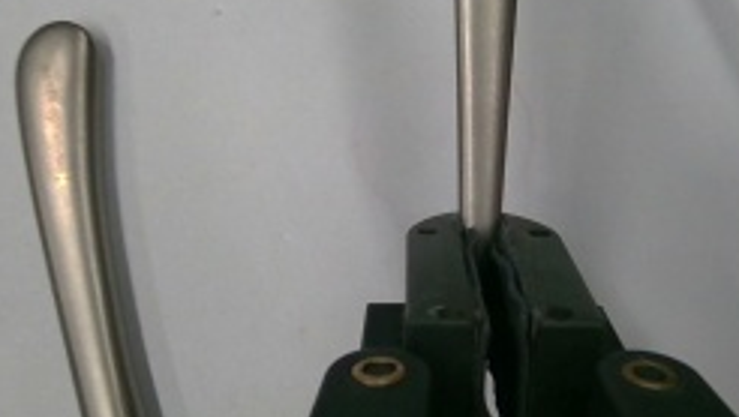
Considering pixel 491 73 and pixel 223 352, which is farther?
pixel 223 352

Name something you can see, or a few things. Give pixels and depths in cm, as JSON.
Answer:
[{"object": "metal knife", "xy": [73, 232], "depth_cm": 14.3}, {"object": "metal fork", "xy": [488, 40], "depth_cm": 8.5}]

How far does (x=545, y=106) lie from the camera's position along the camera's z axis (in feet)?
0.463

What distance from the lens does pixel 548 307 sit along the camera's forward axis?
0.243 feet

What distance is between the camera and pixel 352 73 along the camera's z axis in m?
0.147

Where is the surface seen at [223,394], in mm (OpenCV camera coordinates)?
(-29, 37, 132)

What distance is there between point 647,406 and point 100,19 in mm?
144

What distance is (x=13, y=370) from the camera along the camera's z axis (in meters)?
0.137

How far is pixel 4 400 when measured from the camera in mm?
136

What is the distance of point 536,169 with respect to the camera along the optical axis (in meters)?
0.138

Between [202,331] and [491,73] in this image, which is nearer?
[491,73]

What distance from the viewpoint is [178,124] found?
14.7 centimetres

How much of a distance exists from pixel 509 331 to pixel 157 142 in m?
0.096

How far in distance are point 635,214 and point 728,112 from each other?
0.032 meters

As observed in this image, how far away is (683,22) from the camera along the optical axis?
0.143 metres

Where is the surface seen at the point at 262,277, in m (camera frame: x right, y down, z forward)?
(-0.022, 0.014, 0.137)

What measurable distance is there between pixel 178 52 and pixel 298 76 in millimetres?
28
